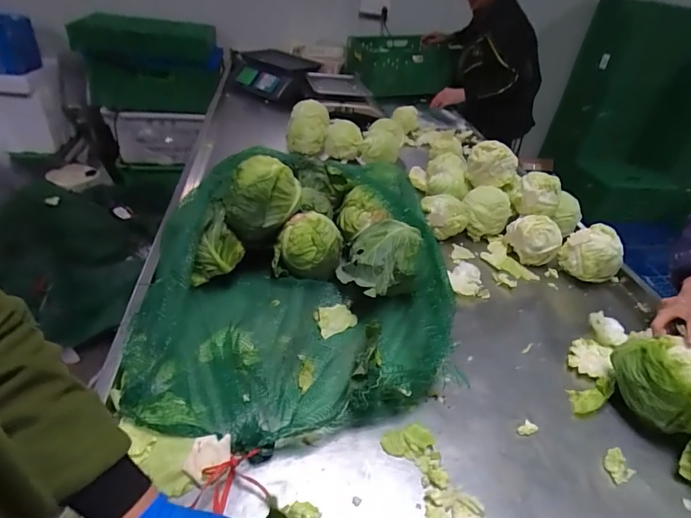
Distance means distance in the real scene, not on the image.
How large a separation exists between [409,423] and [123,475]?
0.392 meters

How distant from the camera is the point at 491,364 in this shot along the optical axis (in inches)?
29.11

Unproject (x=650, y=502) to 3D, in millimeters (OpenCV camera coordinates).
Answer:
(437, 349, 556)

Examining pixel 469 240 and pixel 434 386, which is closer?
pixel 434 386

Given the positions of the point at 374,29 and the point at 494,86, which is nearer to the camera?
the point at 494,86

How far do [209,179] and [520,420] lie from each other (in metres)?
0.721

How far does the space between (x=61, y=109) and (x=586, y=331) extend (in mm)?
2729

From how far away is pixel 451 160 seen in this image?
3.821ft

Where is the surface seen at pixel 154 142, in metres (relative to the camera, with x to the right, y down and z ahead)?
(-1.004, -0.621, 2.307)

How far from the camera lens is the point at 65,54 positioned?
2.210 m

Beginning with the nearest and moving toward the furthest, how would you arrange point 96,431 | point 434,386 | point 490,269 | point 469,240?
point 96,431
point 434,386
point 490,269
point 469,240

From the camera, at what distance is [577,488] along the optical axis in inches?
22.77

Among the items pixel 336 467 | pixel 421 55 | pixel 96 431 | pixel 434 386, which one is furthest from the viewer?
pixel 421 55

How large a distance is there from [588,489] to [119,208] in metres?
2.215

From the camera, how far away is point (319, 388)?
0.669 meters

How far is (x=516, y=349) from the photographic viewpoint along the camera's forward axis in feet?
2.534

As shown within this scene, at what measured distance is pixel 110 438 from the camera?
14.66 inches

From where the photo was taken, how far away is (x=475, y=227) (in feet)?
3.360

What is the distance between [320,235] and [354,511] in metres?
0.473

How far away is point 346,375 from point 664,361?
48.7 cm

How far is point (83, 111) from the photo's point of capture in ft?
7.630

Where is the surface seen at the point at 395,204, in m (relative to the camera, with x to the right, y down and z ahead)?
(0.116, -0.125, 0.934)

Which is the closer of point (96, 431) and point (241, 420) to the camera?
point (96, 431)
